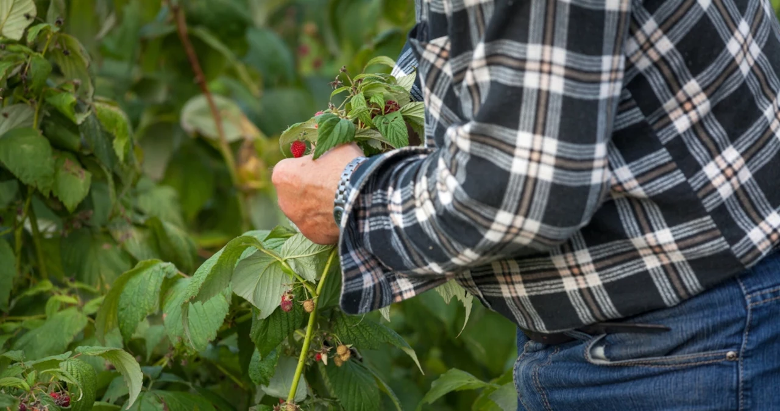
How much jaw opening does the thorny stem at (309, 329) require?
0.01m
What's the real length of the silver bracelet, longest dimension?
0.07m
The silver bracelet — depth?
1.19m
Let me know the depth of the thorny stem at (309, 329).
1.36m
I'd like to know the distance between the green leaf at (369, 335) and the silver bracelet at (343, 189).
0.28m
